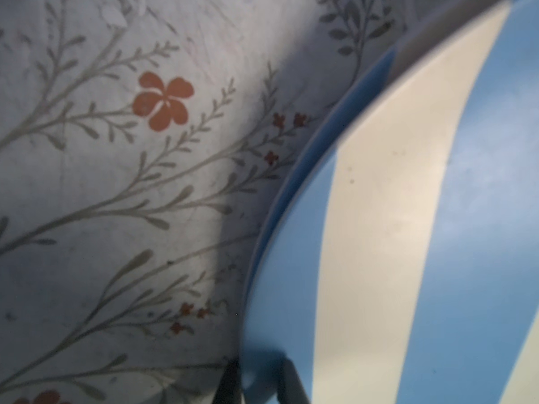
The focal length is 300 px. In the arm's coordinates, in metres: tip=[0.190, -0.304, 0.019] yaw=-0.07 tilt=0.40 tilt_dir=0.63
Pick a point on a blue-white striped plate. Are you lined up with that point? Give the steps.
Blue-white striped plate: at (468, 296)
Where the gripper would land: (255, 380)
Gap right in the picture ~ 0.057 m
Gap up in the picture ~ 0.027 m
Picture right, in the arm's axes = (cos(yaw), sin(yaw)) = (cos(-0.07), sin(-0.07)) = (0.998, -0.070)
Picture up, in the arm's axes = (-sin(yaw), cos(yaw)) = (0.070, 0.998)
Move = gap right * picture right + gap up * picture up = 0.057 * (0.998, -0.070) + 0.027 * (0.070, 0.998) = (0.059, 0.023) m
New position = tip + move = (0.190, -0.304) + (0.059, 0.023) = (0.249, -0.281) m
Length of the move = sqrt(0.059**2 + 0.023**2) = 0.063 m
Lined up (within 0.02 m)? 0.063 >= 0.02, so no
